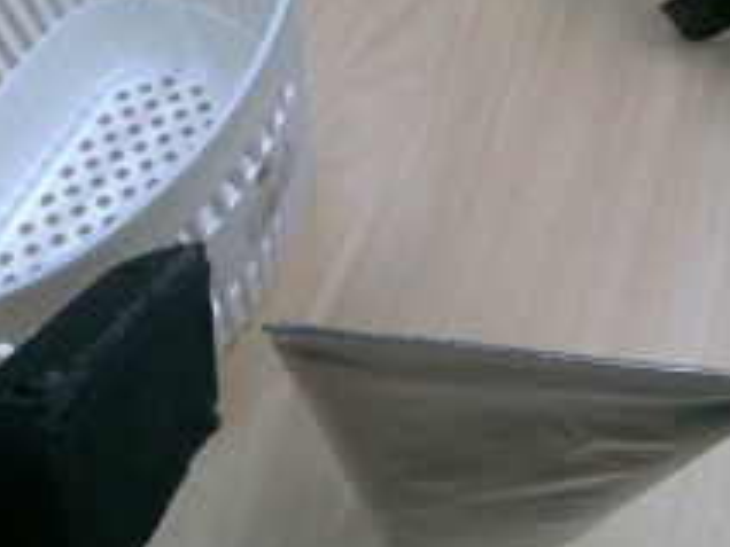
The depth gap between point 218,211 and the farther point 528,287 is 7.4 cm.
